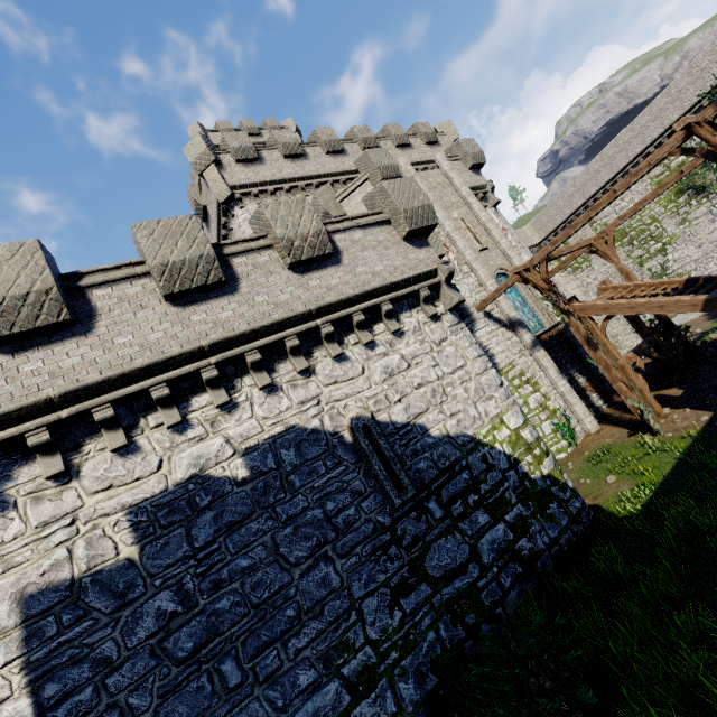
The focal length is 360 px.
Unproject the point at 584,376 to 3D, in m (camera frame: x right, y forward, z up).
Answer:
(11.43, 18.16, -0.94)

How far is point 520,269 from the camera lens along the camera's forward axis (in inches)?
561

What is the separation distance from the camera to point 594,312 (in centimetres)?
1455

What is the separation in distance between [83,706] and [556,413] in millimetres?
17603

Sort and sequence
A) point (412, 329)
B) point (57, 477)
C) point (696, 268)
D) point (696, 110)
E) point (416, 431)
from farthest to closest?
point (696, 268) → point (696, 110) → point (412, 329) → point (416, 431) → point (57, 477)

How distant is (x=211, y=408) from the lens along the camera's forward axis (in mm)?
7777

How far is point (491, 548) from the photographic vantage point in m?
8.60

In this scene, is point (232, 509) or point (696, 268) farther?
point (696, 268)

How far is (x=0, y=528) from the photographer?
5914mm

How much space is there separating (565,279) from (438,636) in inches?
1684

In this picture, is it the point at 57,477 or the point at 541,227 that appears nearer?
the point at 57,477

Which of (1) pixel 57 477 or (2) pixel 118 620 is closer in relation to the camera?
(2) pixel 118 620

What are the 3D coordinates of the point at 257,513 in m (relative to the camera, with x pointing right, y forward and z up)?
(-2.05, 7.25, -3.14)

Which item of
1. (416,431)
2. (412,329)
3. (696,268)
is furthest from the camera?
(696,268)

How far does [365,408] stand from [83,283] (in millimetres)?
6662

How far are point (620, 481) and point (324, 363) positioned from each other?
9915 mm

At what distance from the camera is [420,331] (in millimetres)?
10625

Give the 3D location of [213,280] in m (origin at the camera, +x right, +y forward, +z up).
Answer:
(-3.30, 8.16, 1.77)

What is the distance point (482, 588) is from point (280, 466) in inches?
211

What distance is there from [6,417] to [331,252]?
7.47 m

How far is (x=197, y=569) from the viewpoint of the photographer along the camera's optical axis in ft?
21.5

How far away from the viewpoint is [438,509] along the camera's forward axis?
8.56 m

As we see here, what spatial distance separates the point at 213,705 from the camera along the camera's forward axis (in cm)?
590
